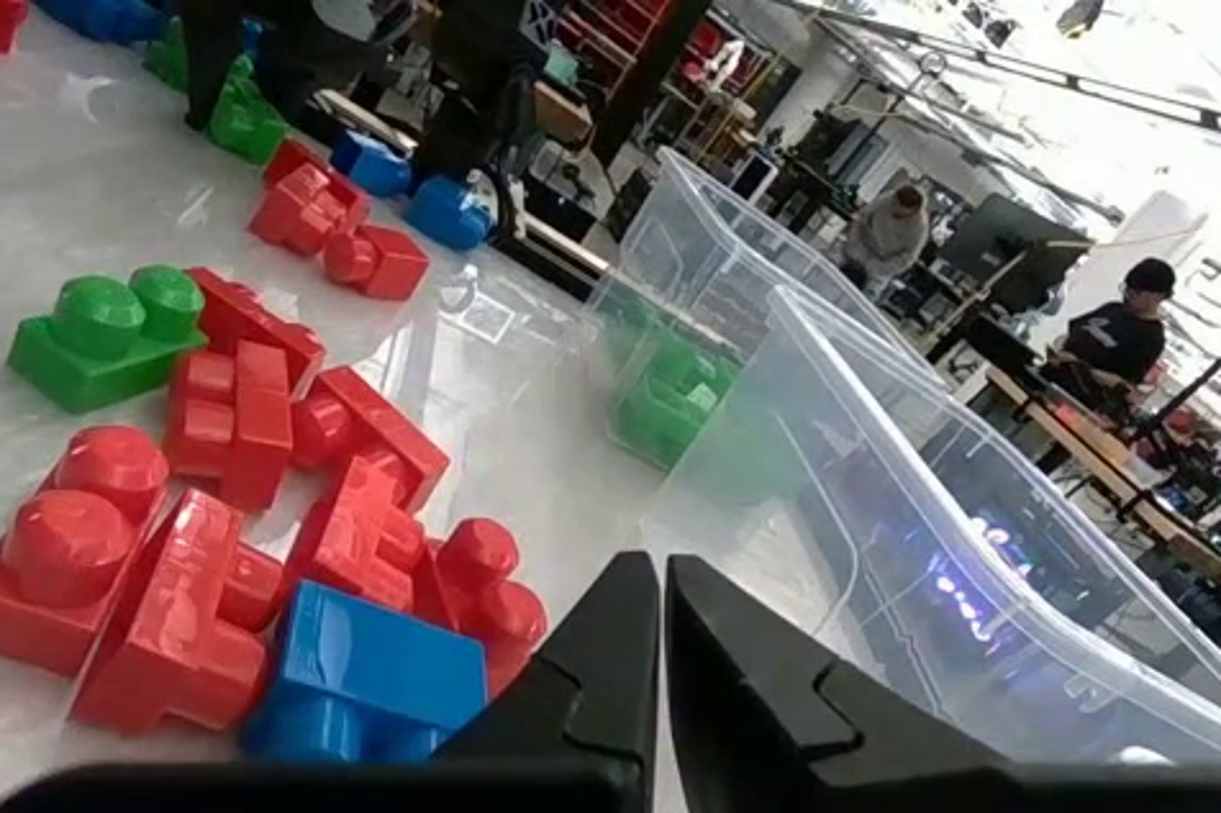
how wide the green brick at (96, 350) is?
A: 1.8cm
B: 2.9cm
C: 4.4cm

C: 4.4cm

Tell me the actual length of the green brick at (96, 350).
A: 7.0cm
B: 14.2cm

A: 7.0cm

